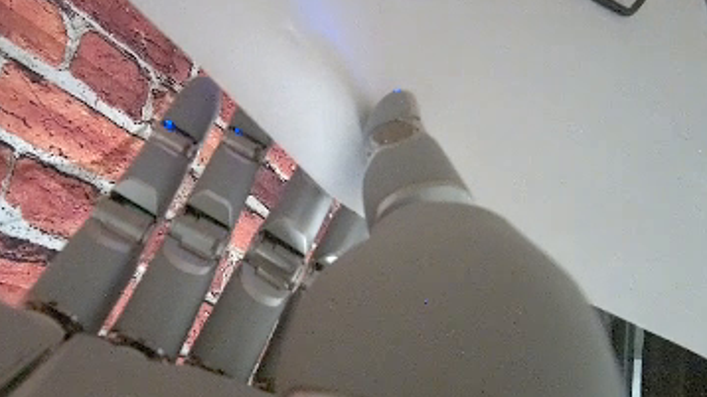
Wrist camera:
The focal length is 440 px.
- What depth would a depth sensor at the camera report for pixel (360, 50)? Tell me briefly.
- Looks like 15.0 cm.
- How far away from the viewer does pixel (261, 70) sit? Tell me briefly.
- Pixel (261, 70) sits about 13.1 cm away.
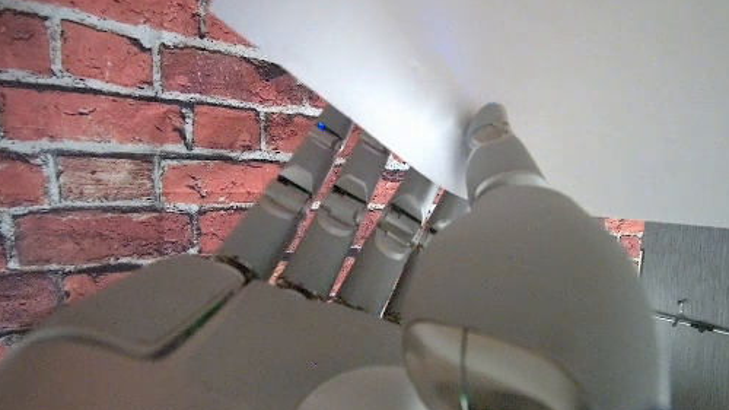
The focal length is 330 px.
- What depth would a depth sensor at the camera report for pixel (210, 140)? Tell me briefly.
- Looks like 48.8 cm.
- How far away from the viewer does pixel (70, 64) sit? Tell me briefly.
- Pixel (70, 64) sits about 43.0 cm away.
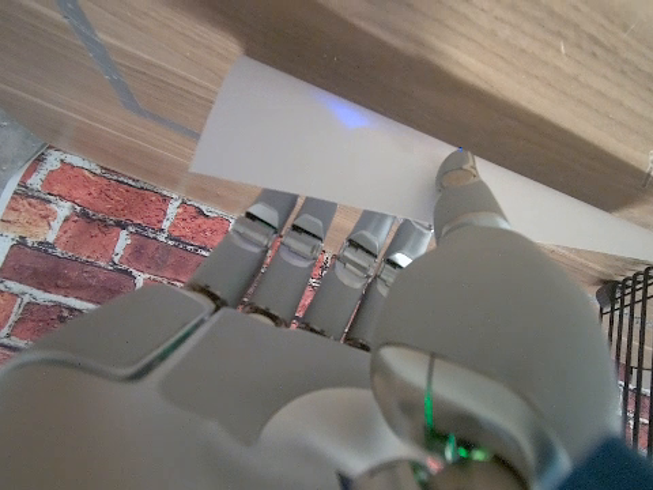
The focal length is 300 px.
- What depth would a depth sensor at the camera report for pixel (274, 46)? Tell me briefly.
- Looks like 18.9 cm.
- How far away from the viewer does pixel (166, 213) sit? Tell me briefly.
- Pixel (166, 213) sits about 55.9 cm away.
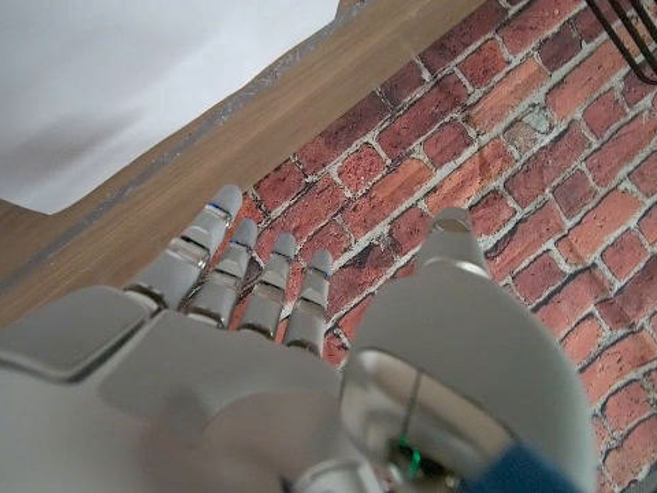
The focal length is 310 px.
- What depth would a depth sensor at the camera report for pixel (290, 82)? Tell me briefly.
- Looks like 32.2 cm.
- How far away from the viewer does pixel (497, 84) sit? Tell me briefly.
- Pixel (497, 84) sits about 60.1 cm away.
